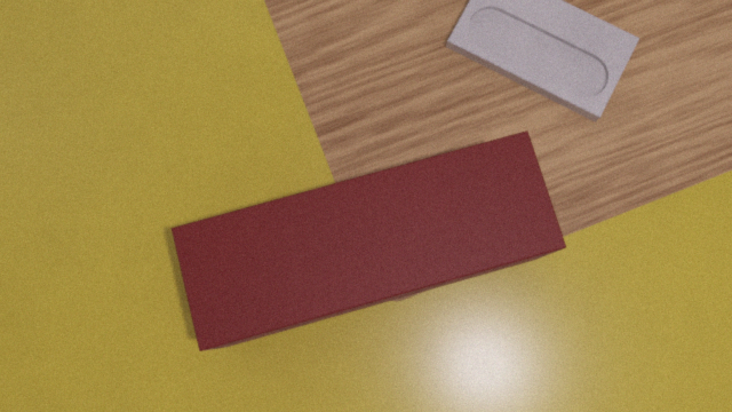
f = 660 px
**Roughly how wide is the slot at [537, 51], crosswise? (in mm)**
approx. 30 mm

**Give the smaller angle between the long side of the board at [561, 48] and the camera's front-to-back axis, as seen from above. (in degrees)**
approx. 61 deg

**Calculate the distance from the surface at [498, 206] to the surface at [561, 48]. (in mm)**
approx. 142 mm

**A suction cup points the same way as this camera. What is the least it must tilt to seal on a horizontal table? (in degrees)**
approx. 10 deg

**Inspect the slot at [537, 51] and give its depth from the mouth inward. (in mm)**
approx. 4 mm

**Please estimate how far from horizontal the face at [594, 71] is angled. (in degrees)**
approx. 0 deg

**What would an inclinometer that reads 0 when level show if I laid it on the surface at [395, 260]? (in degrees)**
approx. 0 deg

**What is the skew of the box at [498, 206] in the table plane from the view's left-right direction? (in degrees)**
approx. 16 deg

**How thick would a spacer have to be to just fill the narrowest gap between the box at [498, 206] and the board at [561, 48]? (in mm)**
approx. 51 mm

